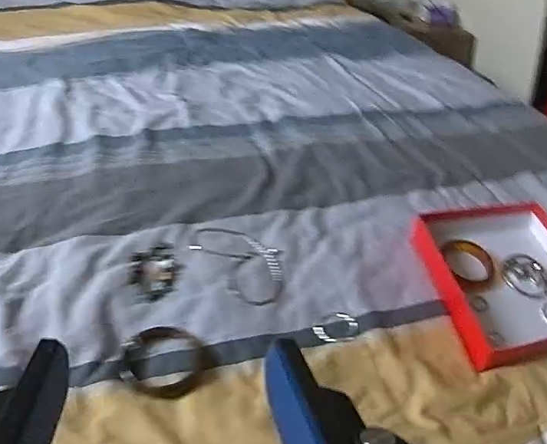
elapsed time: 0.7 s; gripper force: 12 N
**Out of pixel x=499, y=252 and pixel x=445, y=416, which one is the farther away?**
Pixel x=499, y=252

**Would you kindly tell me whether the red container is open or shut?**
The red container is open.

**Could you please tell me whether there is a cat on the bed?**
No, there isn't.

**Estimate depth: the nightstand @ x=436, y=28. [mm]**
1904mm

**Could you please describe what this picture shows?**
Several bracelets and other ring-shaped pieces of jewellery are laid out on a striped bedspread, with more in a red-edged box on the right and two dark gripper fingers at the bottom.

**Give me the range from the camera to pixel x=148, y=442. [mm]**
337mm

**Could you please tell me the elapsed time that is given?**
0.7 s

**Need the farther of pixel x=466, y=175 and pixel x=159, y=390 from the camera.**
Pixel x=466, y=175

